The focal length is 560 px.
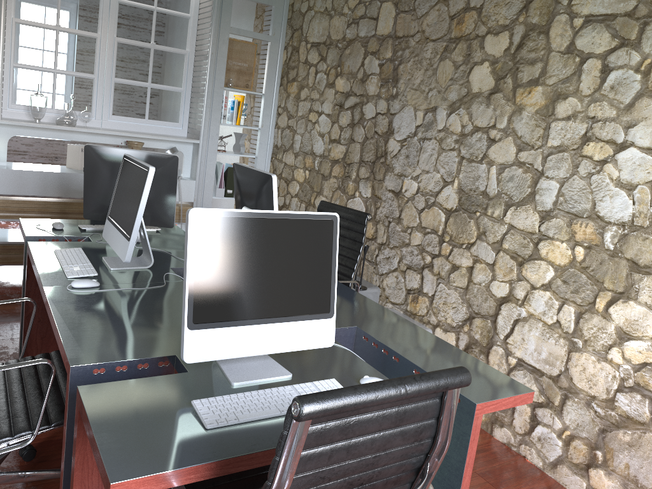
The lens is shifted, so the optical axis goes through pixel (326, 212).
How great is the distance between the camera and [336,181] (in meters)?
4.27

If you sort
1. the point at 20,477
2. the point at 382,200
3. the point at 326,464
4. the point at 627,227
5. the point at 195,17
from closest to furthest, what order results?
1. the point at 326,464
2. the point at 20,477
3. the point at 627,227
4. the point at 382,200
5. the point at 195,17

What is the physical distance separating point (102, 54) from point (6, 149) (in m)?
1.07

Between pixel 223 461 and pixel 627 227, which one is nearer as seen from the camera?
pixel 223 461

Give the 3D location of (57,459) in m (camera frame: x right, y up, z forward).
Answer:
(-1.09, -1.01, 2.30)

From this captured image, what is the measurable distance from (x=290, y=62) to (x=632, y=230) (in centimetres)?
333

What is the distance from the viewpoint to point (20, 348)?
293 cm

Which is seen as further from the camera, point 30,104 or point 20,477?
point 30,104

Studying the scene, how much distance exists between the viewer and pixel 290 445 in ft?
3.21

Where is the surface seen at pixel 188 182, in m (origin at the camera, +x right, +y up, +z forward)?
(-1.18, 0.26, 4.85)

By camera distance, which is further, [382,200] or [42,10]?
[42,10]

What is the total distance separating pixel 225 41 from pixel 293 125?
0.91m

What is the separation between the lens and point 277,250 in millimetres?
1643

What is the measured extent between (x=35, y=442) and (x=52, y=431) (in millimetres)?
98

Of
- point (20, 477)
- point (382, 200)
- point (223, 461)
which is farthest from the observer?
point (382, 200)

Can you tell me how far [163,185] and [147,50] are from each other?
225cm

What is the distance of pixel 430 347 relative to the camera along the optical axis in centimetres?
206

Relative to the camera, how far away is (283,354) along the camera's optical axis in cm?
183

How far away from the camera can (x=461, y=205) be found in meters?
3.19

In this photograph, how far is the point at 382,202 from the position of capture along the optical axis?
3.79 meters

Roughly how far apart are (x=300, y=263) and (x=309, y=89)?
3.19m

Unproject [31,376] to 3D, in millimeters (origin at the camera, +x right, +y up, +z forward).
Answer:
(-1051, -584, 2012)

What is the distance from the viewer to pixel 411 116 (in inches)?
140
